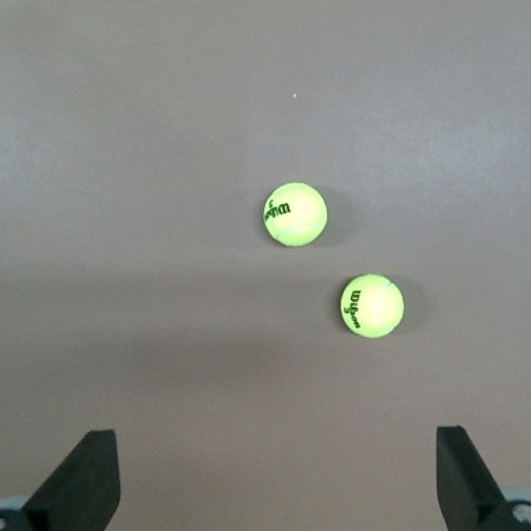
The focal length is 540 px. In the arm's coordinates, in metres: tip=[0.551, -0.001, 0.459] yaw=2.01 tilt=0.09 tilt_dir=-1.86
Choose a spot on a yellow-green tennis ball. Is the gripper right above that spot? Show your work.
Yellow-green tennis ball: at (296, 214)
Spot straight below the gripper: (327, 270)
Offset right in the image ≈ -0.030 m
Offset up in the image ≈ 0.066 m
Image right, in the arm's axes = (cos(yaw), sin(yaw)) = (cos(2.01), sin(2.01)) = (-0.425, 0.905)
Image up, in the arm's axes = (-sin(yaw), cos(yaw)) = (-0.905, -0.425)
Move = offset right × image right + offset up × image up = -0.030 × (-0.425, 0.905) + 0.066 × (-0.905, -0.425) = (-0.047, -0.055) m
Target = tip + move = (0.551, -0.001) + (-0.047, -0.055) = (0.504, -0.056) m
Distance to move = √((-0.047)² + (-0.055)²) = 0.072 m
Lined up (within 0.02 m)? 0.072 ≥ 0.02, so no
